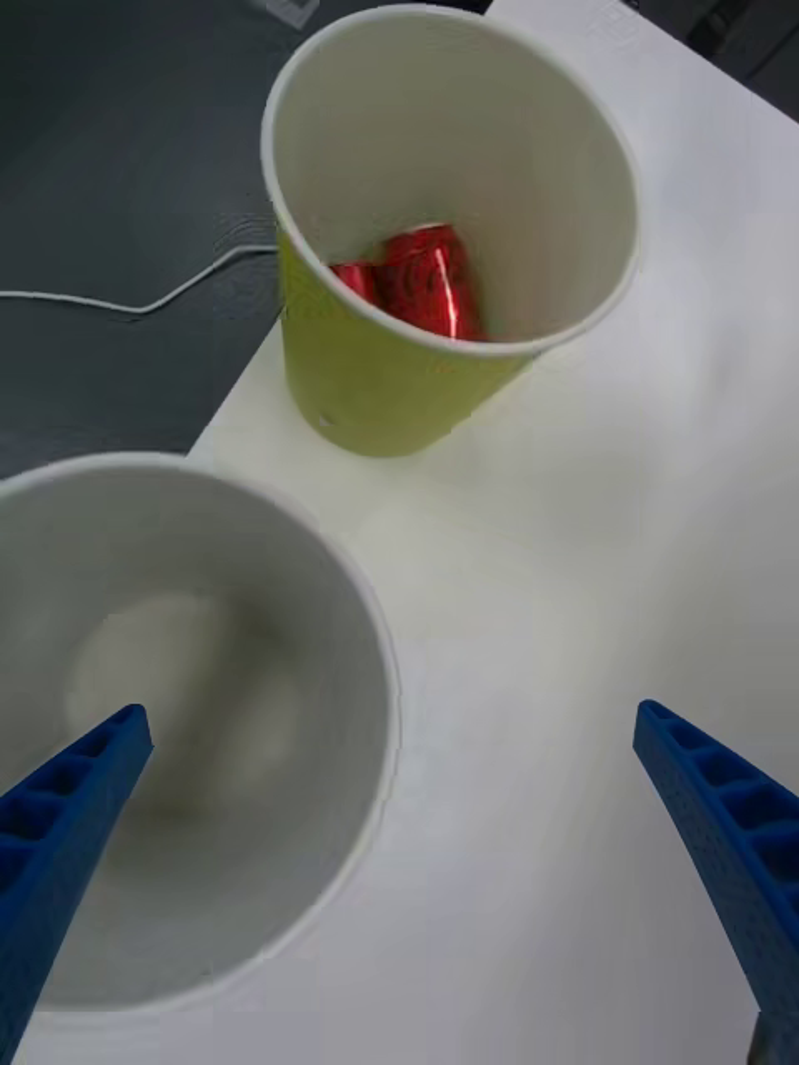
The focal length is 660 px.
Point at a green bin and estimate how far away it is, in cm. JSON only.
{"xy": [377, 390], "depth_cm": 38.2}
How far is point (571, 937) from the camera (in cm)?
49.0
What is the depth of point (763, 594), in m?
0.604
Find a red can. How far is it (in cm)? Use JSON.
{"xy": [425, 278], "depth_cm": 45.1}
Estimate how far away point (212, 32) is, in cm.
149.7
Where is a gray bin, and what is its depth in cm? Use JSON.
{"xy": [377, 668], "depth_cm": 28.9}
